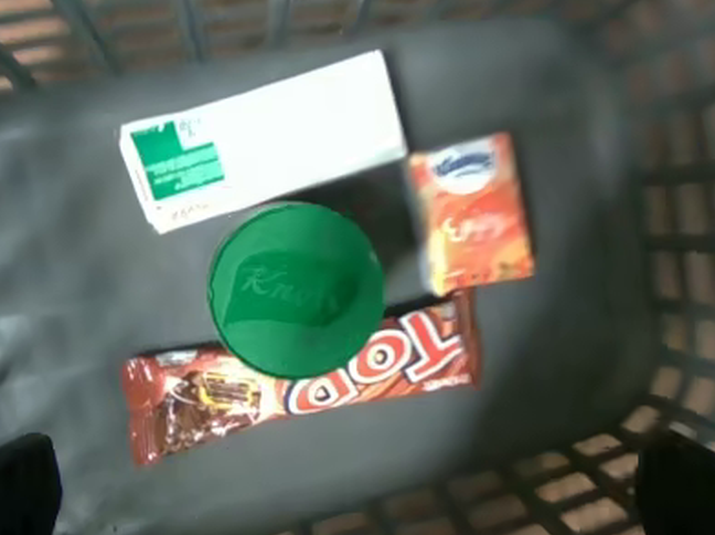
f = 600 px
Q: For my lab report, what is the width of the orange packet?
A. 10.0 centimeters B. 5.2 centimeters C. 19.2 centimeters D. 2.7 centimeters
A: B. 5.2 centimeters
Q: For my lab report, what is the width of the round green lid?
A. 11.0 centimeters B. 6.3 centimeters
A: B. 6.3 centimeters
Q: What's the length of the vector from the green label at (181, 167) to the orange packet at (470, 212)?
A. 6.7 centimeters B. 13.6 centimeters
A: B. 13.6 centimeters
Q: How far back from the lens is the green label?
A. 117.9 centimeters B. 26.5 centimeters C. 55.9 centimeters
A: B. 26.5 centimeters
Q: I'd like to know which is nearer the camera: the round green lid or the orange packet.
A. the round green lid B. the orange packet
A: A. the round green lid
